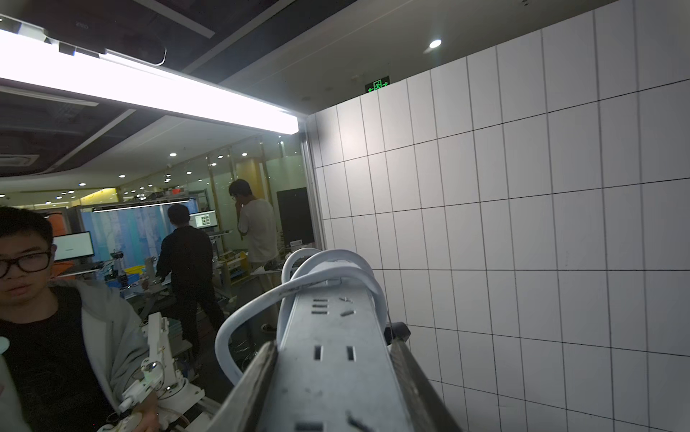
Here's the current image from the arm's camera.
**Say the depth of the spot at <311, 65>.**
Relative to the camera, the spot at <311, 65> sits at a depth of 252.6cm.

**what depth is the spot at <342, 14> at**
The distance between the camera and the spot at <342, 14> comes out to 192.6cm.

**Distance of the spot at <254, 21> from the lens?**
From the viewpoint of this photo, the spot at <254, 21> is 177.0cm away.

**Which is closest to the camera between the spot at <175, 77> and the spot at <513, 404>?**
Between the spot at <175, 77> and the spot at <513, 404>, the one more in the foreground is the spot at <175, 77>.

